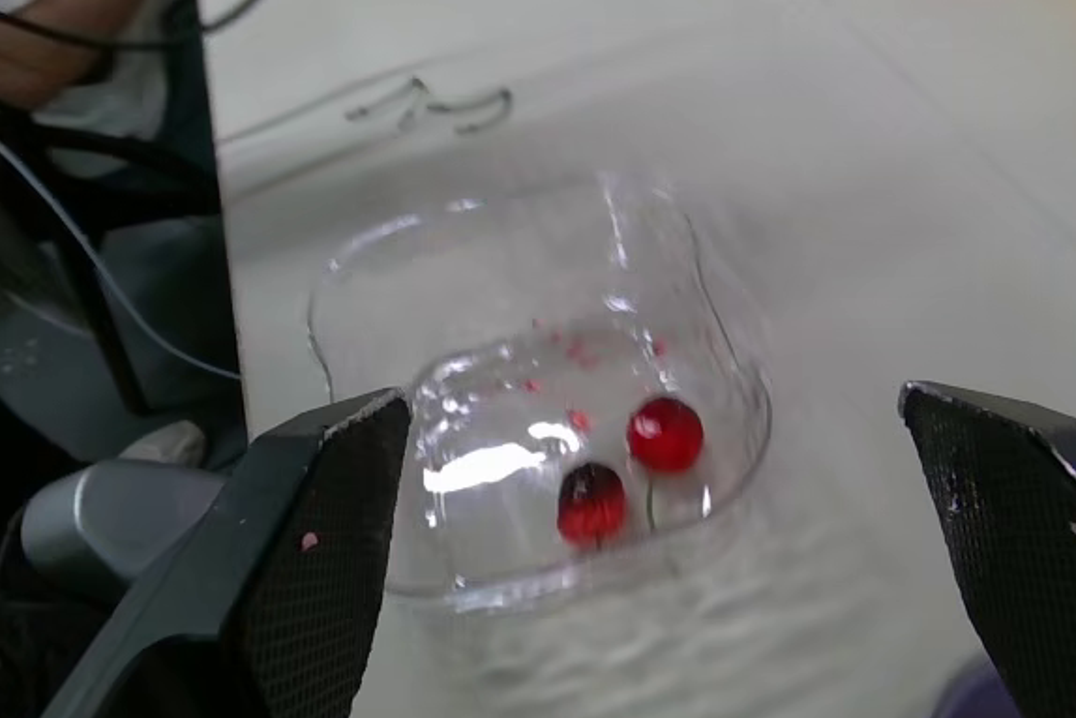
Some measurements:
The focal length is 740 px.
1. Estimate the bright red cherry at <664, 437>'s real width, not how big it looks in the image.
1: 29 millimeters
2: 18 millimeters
1
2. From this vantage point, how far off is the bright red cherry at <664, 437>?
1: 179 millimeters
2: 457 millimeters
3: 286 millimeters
3
